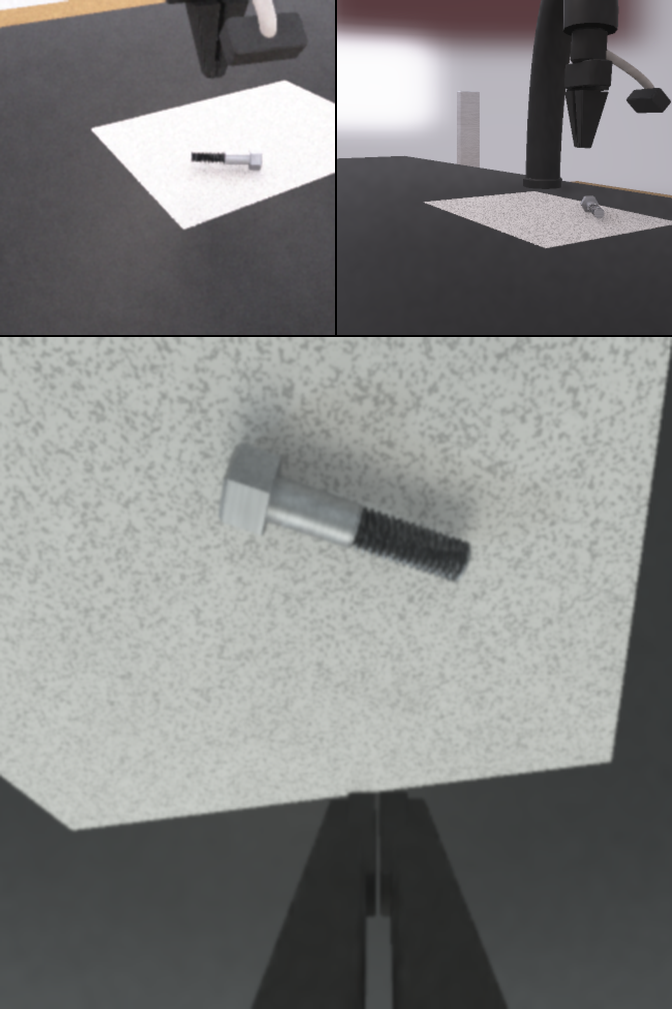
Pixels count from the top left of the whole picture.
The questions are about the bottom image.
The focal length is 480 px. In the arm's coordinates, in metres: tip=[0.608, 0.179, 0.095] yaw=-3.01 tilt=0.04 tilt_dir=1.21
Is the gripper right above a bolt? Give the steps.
Bolt: at (332, 518)
Where the gripper would land: (380, 576)
Error right in the picture ≈ -0.017 m
Error up in the picture ≈ 0.034 m
Picture right, in the arm's axes = (cos(yaw), sin(yaw)) = (cos(-3.01), sin(-3.01)) = (-0.991, -0.131)
Picture up, in the arm's axes = (-sin(yaw), cos(yaw)) = (0.131, -0.991)
Move = error right × picture right + error up × picture up = -0.017 × (-0.991, -0.131) + 0.034 × (0.131, -0.991) = (0.021, -0.031) m
New position = tip + move = (0.608, 0.179) + (0.021, -0.031) = (0.629, 0.148) m
Distance to move = √(0.021² + (-0.031)²) = 0.037 m
Lined up (within 0.02 m)? 0.037 ≥ 0.02, so no
